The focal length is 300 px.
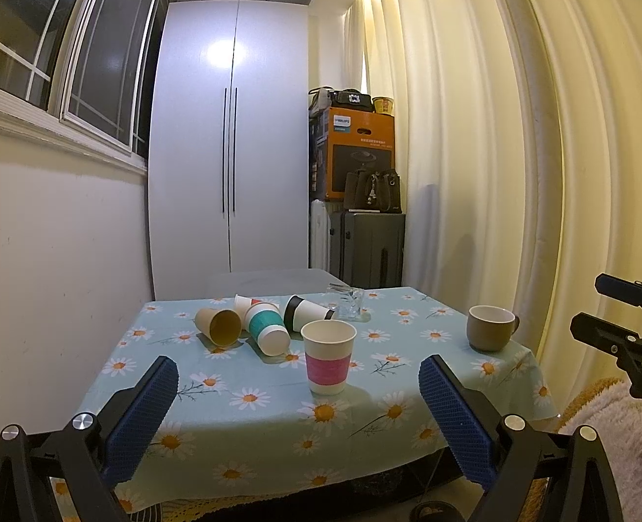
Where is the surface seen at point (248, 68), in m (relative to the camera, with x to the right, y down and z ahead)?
(-0.438, -1.232, 1.606)

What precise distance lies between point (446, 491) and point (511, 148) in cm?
114.6

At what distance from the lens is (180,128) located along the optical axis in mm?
1560

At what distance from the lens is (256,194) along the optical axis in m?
1.784

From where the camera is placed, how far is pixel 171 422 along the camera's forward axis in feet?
0.987

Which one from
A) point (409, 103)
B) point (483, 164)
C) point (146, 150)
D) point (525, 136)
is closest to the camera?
point (525, 136)

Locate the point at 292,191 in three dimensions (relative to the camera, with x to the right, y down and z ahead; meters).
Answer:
(-0.175, -0.436, 1.848)

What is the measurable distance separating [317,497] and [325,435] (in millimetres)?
317

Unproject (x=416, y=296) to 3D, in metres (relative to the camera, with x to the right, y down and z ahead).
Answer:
(0.282, 0.101, 0.856)

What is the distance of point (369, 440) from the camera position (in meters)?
0.373

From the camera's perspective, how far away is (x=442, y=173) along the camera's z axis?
4.136ft

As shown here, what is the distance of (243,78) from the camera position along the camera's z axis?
1613 mm

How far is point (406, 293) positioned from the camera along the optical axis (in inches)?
34.57

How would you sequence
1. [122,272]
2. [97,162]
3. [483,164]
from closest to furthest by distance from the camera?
[97,162]
[483,164]
[122,272]

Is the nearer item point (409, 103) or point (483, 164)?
point (483, 164)

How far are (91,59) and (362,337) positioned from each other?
1.350 metres

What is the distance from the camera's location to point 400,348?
53.7cm

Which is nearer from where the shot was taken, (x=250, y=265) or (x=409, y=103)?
(x=409, y=103)

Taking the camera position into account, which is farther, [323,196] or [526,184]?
[323,196]

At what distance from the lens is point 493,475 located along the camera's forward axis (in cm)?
5.5

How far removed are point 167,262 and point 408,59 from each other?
6.054ft

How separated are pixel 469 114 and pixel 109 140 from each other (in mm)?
1576

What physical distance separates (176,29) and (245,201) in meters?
1.332
